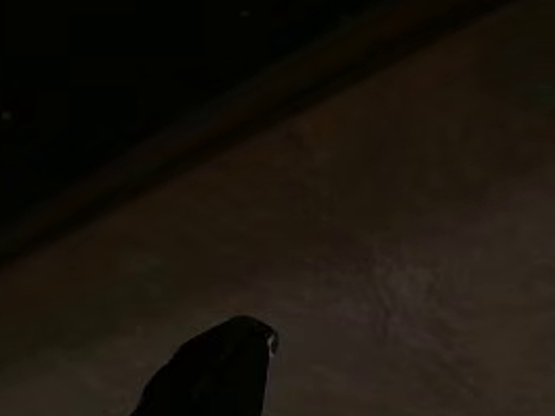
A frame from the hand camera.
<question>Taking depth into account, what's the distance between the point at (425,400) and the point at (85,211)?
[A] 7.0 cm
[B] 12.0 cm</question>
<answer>[B] 12.0 cm</answer>
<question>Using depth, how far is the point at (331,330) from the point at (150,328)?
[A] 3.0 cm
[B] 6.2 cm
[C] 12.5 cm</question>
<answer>[B] 6.2 cm</answer>
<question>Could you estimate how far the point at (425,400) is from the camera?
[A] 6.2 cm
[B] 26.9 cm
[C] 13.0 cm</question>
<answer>[B] 26.9 cm</answer>
